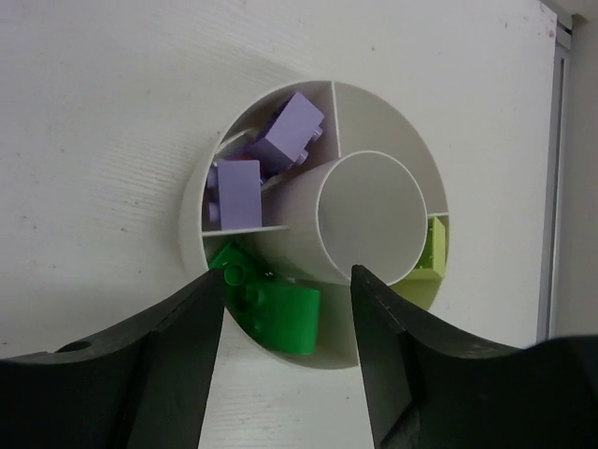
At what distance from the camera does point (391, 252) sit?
7.16 inches

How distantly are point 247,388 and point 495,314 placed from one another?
0.267 meters

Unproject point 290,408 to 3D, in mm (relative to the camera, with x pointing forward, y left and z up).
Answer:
(270, 8, -133)

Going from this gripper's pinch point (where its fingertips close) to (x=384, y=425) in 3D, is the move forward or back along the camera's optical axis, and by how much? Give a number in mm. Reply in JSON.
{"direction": "back", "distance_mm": 57}

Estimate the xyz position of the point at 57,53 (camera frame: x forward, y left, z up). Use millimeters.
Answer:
(216, 144, 103)

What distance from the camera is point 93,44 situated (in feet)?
0.738

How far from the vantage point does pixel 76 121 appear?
218 millimetres

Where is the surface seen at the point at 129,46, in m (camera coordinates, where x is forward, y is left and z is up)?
(0.234, 0.110, 0.116)

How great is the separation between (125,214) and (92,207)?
1.8 cm

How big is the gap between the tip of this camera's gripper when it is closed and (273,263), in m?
0.055

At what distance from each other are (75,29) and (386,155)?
0.203 m

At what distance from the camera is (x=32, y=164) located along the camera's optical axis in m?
0.208

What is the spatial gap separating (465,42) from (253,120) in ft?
0.984

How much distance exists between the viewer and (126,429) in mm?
67

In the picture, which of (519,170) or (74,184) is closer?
(74,184)

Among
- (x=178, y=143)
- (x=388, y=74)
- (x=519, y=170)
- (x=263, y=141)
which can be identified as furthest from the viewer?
(x=519, y=170)

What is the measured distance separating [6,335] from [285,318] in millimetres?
153

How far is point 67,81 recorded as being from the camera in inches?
8.56

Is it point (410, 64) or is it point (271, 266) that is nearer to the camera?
point (271, 266)

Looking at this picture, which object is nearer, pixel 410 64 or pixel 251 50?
pixel 251 50

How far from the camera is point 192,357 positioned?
0.103 metres

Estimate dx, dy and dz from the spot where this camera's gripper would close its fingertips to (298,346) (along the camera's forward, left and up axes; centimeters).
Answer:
(3.9, -0.4, -4.1)

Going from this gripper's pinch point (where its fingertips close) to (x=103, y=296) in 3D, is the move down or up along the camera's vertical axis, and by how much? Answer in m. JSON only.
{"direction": "down", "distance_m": 0.023}

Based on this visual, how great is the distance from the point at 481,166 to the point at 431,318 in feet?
1.106

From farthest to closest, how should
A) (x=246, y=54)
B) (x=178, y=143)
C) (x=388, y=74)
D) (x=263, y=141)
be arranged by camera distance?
(x=388, y=74)
(x=246, y=54)
(x=178, y=143)
(x=263, y=141)

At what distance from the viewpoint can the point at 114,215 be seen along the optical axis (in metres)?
0.225

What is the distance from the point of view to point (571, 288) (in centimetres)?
45.8
